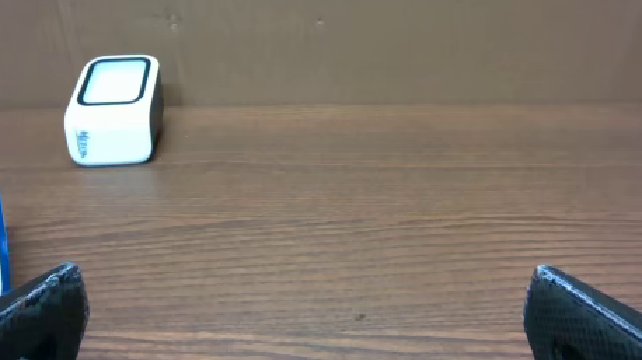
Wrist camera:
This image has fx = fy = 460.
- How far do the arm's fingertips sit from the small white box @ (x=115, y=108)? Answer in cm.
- around 44.2 cm
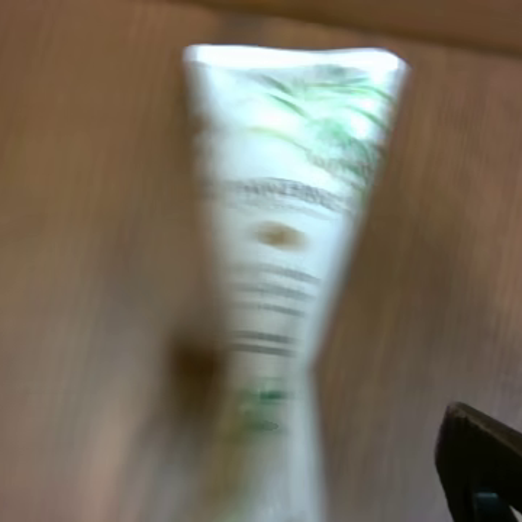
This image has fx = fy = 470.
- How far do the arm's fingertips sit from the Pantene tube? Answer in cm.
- around 10.7 cm
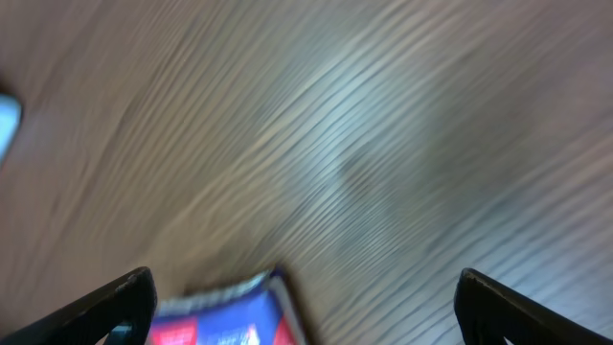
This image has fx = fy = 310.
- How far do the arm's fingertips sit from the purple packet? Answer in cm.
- around 17.9 cm
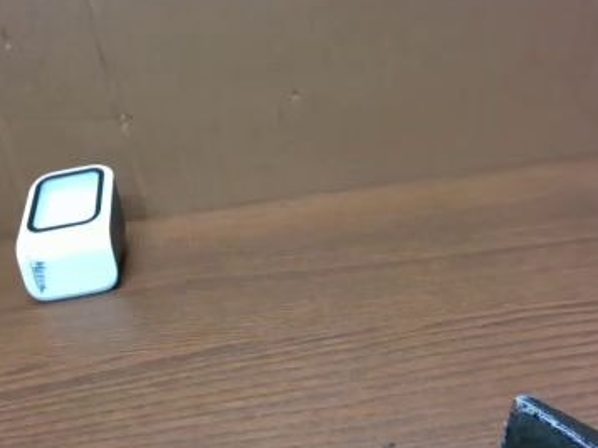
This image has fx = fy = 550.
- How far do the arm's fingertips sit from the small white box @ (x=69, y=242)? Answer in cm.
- around 42.5 cm
